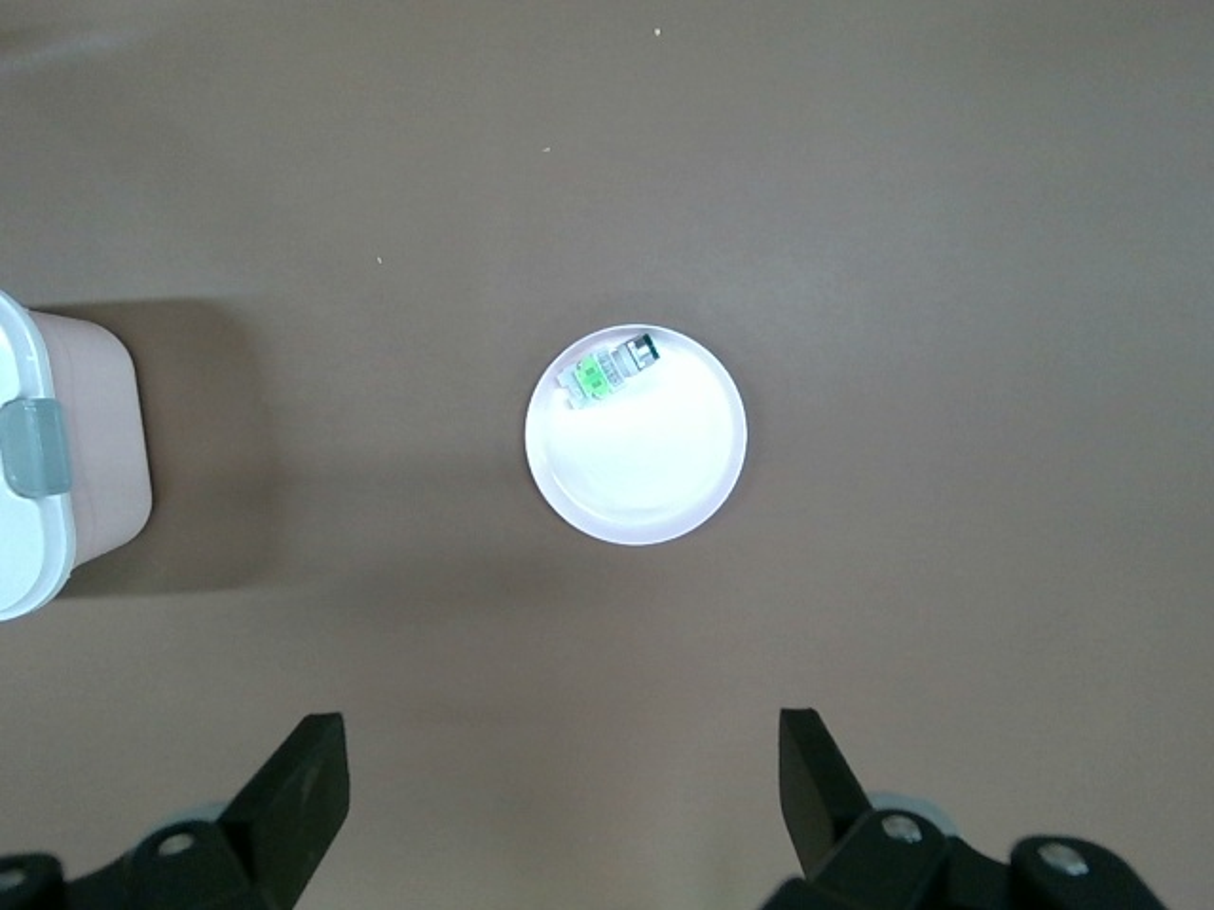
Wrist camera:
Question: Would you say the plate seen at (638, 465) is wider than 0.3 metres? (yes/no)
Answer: No

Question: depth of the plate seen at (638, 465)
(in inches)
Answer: Around 24.9 inches

